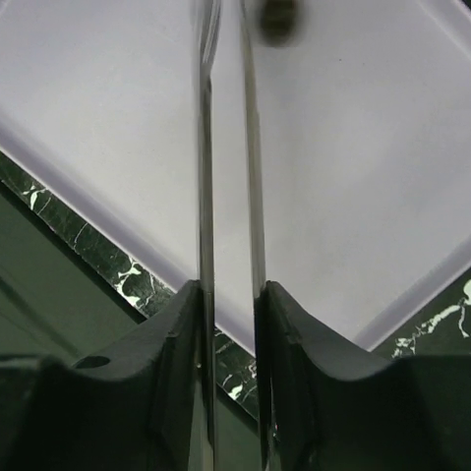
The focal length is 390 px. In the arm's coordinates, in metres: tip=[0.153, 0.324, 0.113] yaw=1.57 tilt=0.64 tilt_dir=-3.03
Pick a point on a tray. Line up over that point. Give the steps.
Tray: pixel (404, 128)
Spot straight below the gripper: (246, 234)
Error right in the picture ≈ 0.090 m
Error up in the picture ≈ 0.064 m
Picture right, in the arm's axes = (cos(yaw), sin(yaw)) = (cos(1.57), sin(1.57)) = (0.001, 1.000)
Picture up, in the arm's axes = (-sin(yaw), cos(yaw)) = (-1.000, 0.001)
Move = error right × picture right + error up × picture up = 0.090 × (0.001, 1.000) + 0.064 × (-1.000, 0.001) = (-0.064, 0.090) m
New position = tip + move = (0.153, 0.324) + (-0.064, 0.090) = (0.089, 0.414) m
Length of the move = √((-0.064)² + 0.090²) = 0.110 m
Lined up before the move (within 0.02 m)? 0.110 ≥ 0.02, so no
